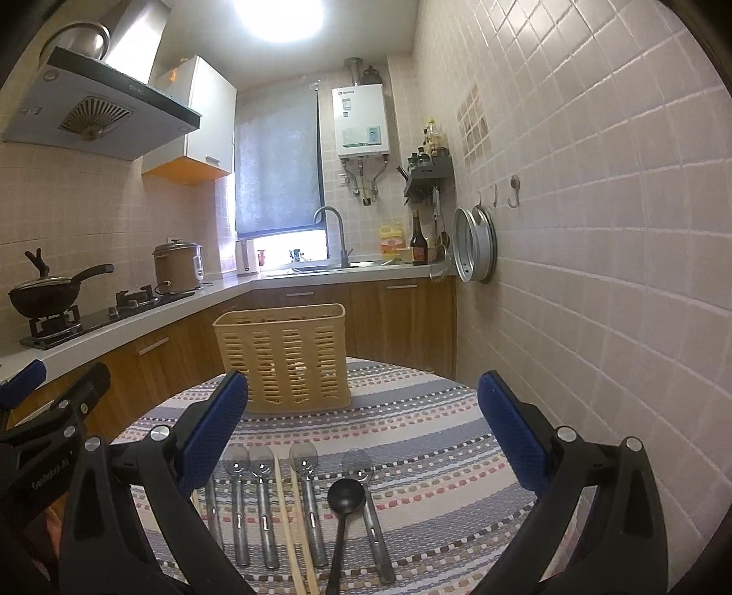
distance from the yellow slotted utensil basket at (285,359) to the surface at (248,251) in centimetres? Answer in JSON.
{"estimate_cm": 150.0}
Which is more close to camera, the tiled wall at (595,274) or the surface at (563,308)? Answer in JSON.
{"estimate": "tiled wall at (595,274)"}
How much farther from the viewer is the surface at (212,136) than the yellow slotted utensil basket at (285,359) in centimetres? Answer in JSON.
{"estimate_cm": 92.2}
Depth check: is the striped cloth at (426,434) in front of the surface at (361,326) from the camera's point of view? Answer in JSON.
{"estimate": true}
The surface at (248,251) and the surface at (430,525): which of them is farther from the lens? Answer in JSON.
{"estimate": "surface at (248,251)"}
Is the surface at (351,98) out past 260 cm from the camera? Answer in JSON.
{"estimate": false}
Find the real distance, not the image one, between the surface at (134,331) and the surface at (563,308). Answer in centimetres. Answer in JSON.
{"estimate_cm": 104.5}
